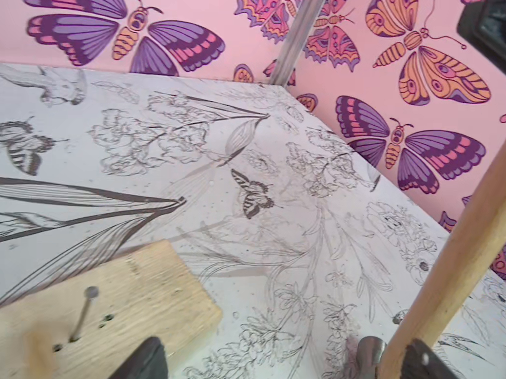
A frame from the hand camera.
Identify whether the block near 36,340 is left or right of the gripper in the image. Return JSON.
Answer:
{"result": "left"}
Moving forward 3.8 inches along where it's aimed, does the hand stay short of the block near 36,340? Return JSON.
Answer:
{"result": false}
